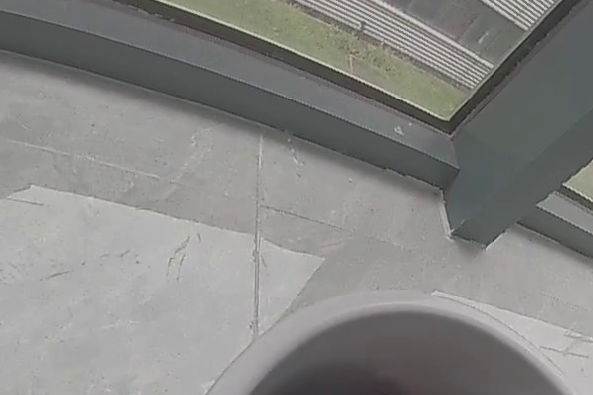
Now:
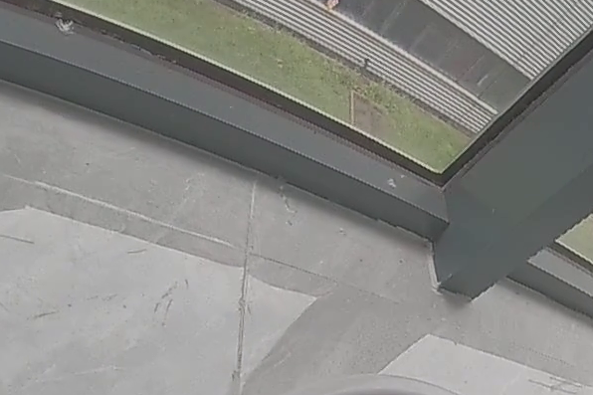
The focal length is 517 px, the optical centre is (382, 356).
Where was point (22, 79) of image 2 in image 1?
[21, 46]
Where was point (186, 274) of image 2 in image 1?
[198, 228]
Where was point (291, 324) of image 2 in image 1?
[305, 274]
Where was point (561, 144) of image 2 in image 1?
[569, 83]
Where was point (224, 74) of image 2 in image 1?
[224, 30]
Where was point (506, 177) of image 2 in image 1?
[515, 120]
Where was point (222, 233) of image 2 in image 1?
[231, 187]
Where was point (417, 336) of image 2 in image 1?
[432, 285]
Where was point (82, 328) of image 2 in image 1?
[96, 285]
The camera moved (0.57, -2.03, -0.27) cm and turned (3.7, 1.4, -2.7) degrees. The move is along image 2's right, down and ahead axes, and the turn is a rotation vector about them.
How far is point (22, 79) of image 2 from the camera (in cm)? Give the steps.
Match in image 1: (21, 46)
Lens distortion: too large to triangulate
Estimated depth ≈ 41.3 cm
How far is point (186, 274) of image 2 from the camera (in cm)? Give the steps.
Match in image 1: (198, 228)
Lens distortion: too large to triangulate
Estimated depth ≈ 46.4 cm
